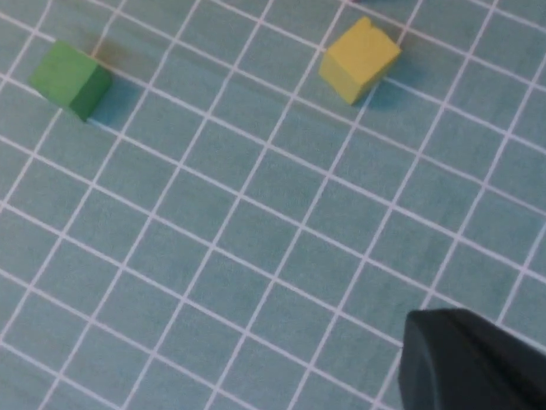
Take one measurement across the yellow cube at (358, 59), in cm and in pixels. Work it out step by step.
Physical span ≈ 3.8 cm
Edges: (338, 39), (378, 79)
Span in the image = √((378 - 338)² + (79 - 39)²) = 57 px
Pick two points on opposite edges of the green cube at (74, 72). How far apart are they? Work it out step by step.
Physical span ≈ 3.9 cm
Edges: (55, 103), (86, 55)
Span in the image = √((86 - 55)² + (103 - 55)²) = 57 px
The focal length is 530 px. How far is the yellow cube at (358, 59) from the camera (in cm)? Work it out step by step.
Depth = focal length · physical span / span in the image = 530 · 3.8 / 57 = 35.3 cm
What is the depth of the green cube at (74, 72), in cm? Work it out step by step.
Depth = focal length · physical span / span in the image = 530 · 3.9 / 57 = 36.3 cm
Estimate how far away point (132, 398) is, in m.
0.359
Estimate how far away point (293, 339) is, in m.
0.359
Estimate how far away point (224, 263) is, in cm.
37.1
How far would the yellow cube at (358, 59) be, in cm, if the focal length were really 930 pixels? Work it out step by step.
Depth = focal length · physical span / span in the image = 930 · 3.8 / 57 = 62.0 cm
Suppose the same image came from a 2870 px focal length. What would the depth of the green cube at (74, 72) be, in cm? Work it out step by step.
Depth = focal length · physical span / span in the image = 2870 · 3.9 / 57 = 196.4 cm
